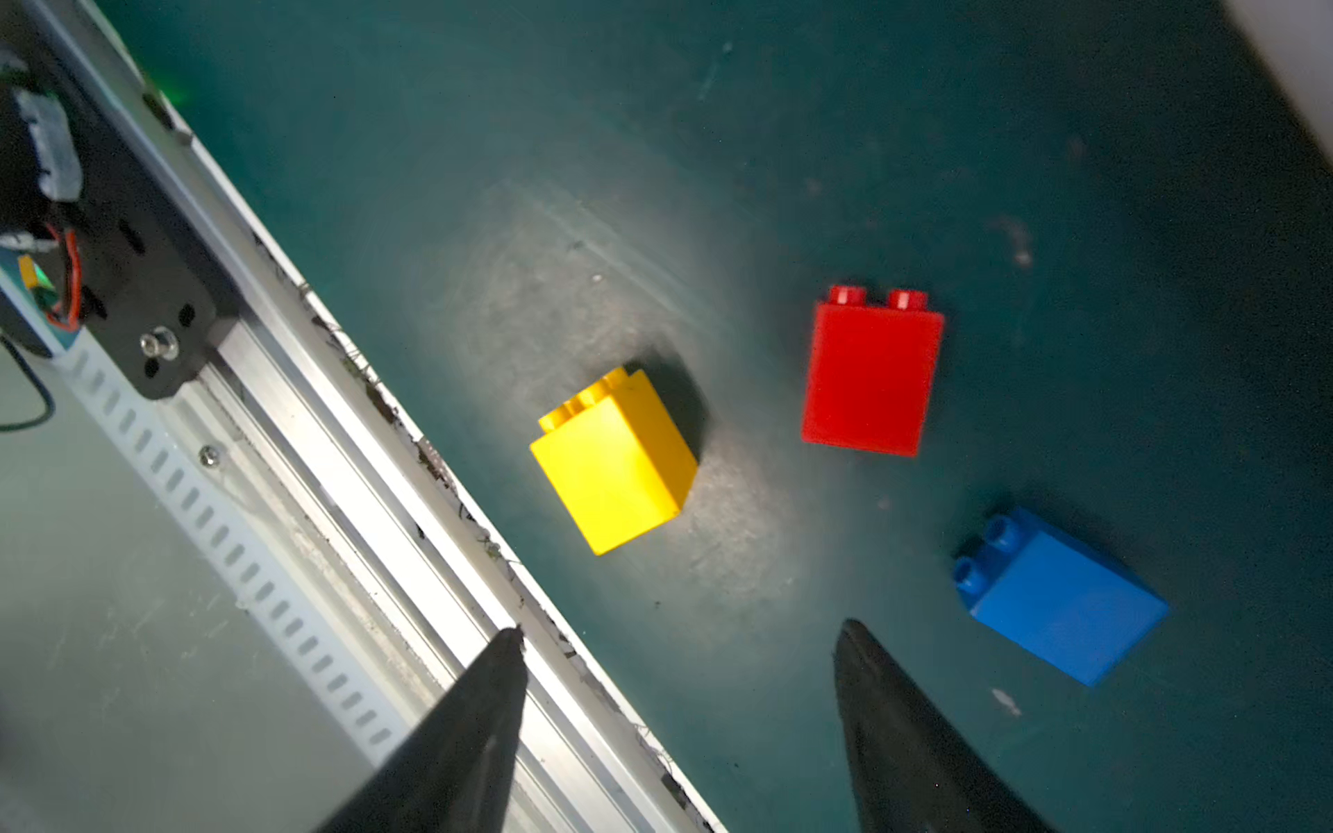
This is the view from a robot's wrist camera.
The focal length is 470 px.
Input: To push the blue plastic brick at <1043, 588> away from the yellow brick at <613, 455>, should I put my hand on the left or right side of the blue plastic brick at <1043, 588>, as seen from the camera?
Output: left
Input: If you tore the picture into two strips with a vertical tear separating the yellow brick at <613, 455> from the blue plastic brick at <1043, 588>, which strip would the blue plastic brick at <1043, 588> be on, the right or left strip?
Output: right
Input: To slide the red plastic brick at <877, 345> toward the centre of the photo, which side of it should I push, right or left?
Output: right
